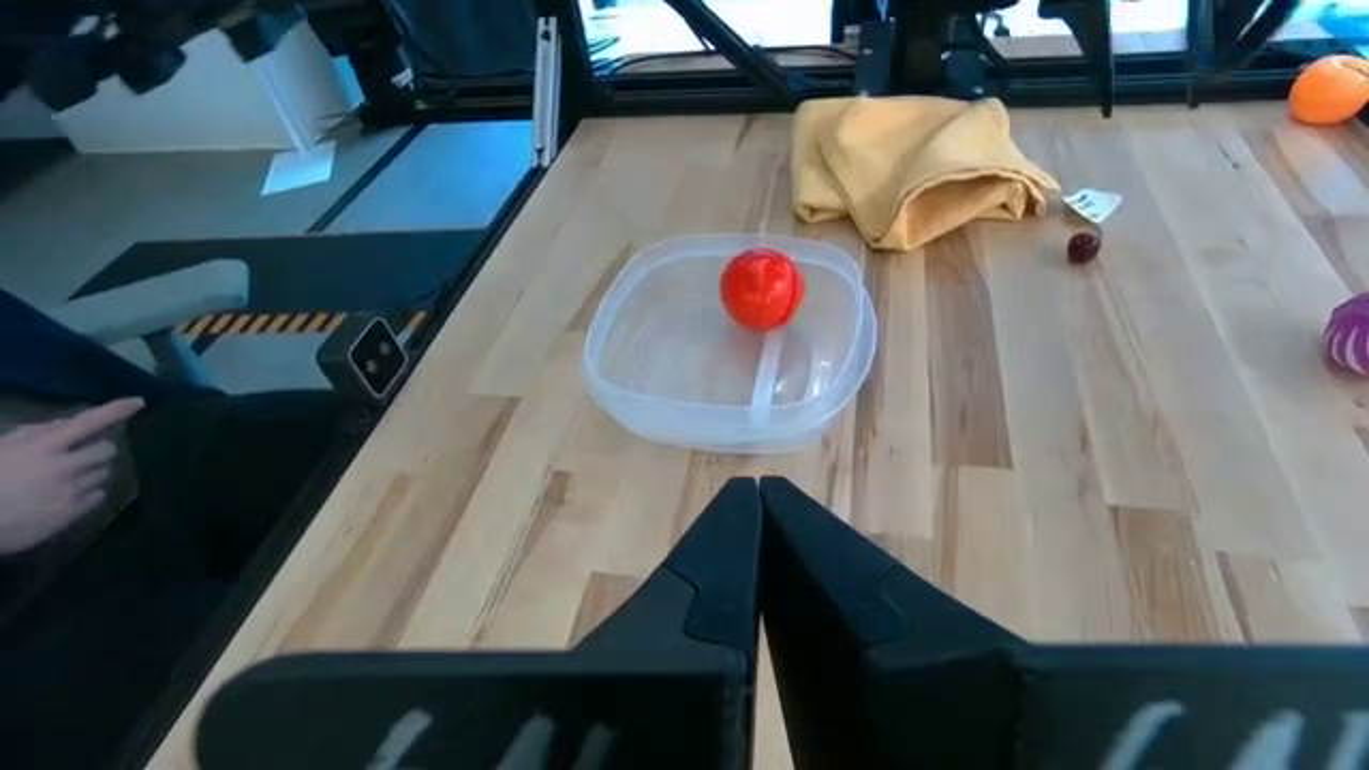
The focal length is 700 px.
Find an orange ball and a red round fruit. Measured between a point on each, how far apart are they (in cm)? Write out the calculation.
Orange ball: at (1329, 95), depth ≈ 59.4 cm
Red round fruit: at (762, 279), depth ≈ 46.0 cm
Difference across the image ≈ 53.3 cm
Depth difference = 59.4 - 46.0 = 13.4 cm
Distance = sqrt(difference across the image^2 + depth difference^2) = sqrt(53.3^2 + 13.4^2) = 55.0 cm
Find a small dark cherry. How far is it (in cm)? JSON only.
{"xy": [1081, 253], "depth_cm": 51.1}
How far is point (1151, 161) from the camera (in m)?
0.60
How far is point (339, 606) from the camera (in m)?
0.38
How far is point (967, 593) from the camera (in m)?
0.34
